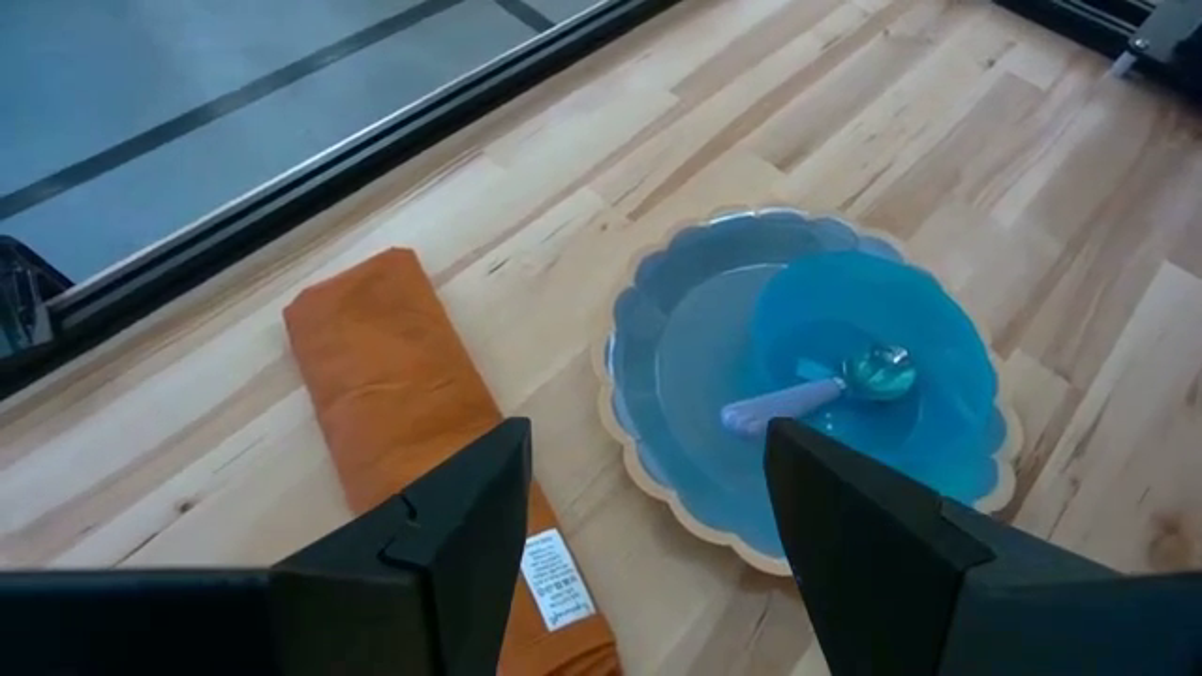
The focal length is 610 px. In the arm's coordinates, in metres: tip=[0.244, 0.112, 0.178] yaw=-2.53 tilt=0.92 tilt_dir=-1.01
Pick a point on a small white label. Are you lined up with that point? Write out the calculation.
Small white label: at (549, 566)
Going straight down, the gripper lands at: (604, 610)
Gap right in the picture ≈ -0.025 m
Gap up in the picture ≈ 0.017 m
Picture right, in the arm's axes = (cos(yaw), sin(yaw)) = (cos(-2.53), sin(-2.53)) = (-0.819, -0.574)
Picture up, in the arm's axes = (-sin(yaw), cos(yaw)) = (0.574, -0.819)
Move = gap right · picture right + gap up · picture up = -0.025 · (-0.819, -0.574) + 0.017 · (0.574, -0.819) = (0.030, 0.000) m
New position = tip + move = (0.244, 0.112) + (0.030, 0.000) = (0.274, 0.112) m
Distance to move = √(0.030² + 0.000²) = 0.030 m
Lined up (within 0.02 m)? 0.030 ≥ 0.02, so no
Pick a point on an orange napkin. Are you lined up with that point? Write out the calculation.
Orange napkin: at (402, 400)
Going straight down, the gripper lands at: (604, 610)
Gap right in the picture ≈ -0.099 m
Gap up in the picture ≈ 0.092 m
Picture right, in the arm's axes = (cos(yaw), sin(yaw)) = (cos(-2.53), sin(-2.53)) = (-0.819, -0.574)
Picture up, in the arm's axes = (-sin(yaw), cos(yaw)) = (0.574, -0.819)
Move = gap right · picture right + gap up · picture up = -0.099 · (-0.819, -0.574) + 0.092 · (0.574, -0.819) = (0.134, -0.019) m
New position = tip + move = (0.244, 0.112) + (0.134, -0.019) = (0.378, 0.093) m
Distance to move = √(0.134² + (-0.019)²) = 0.135 m
Lined up (within 0.02 m)? 0.135 ≥ 0.02, so no
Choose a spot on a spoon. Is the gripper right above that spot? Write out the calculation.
Spoon: at (878, 376)
Going straight down, the gripper lands at: (604, 610)
Gap right in the picture ≈ 0.145 m
Gap up in the picture ≈ 0.118 m
Picture right, in the arm's axes = (cos(yaw), sin(yaw)) = (cos(-2.53), sin(-2.53)) = (-0.819, -0.574)
Picture up, in the arm's axes = (-sin(yaw), cos(yaw)) = (0.574, -0.819)
Move = gap right · picture right + gap up · picture up = 0.145 · (-0.819, -0.574) + 0.118 · (0.574, -0.819) = (-0.051, -0.180) m
New position = tip + move = (0.244, 0.112) + (-0.051, -0.180) = (0.193, -0.068) m
Distance to move = √((-0.051)² + (-0.180)²) = 0.187 m
Lined up (within 0.02 m)? 0.187 ≥ 0.02, so no
